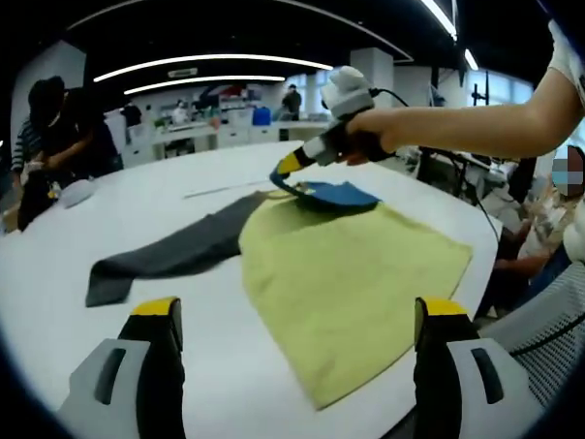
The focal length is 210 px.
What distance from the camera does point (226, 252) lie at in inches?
12.21

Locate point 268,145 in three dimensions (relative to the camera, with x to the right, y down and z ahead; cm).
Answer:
(-13.2, -40.6, 108.0)

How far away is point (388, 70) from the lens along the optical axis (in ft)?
10.72

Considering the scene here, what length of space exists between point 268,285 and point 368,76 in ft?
15.02

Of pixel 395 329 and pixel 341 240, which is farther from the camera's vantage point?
pixel 341 240

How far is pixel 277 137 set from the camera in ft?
8.11

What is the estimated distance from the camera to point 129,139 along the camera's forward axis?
1.61 metres

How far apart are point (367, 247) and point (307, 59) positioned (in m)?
5.52

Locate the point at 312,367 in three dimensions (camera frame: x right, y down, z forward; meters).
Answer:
(0.018, 0.143, 0.159)

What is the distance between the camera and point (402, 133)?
23.6 centimetres

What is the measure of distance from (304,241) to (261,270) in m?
0.09

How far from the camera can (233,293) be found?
0.800 feet

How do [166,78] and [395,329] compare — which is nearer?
[395,329]

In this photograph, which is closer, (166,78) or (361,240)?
(361,240)

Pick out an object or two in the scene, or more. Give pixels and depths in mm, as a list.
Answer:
- yellow-green template (352, 286): 253 mm
- dark sleeve (168, 255): 282 mm
- blue garment (335, 195): 478 mm

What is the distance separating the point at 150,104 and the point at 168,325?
596.6 centimetres

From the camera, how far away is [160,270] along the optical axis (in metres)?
0.25

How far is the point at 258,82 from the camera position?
15.493 feet
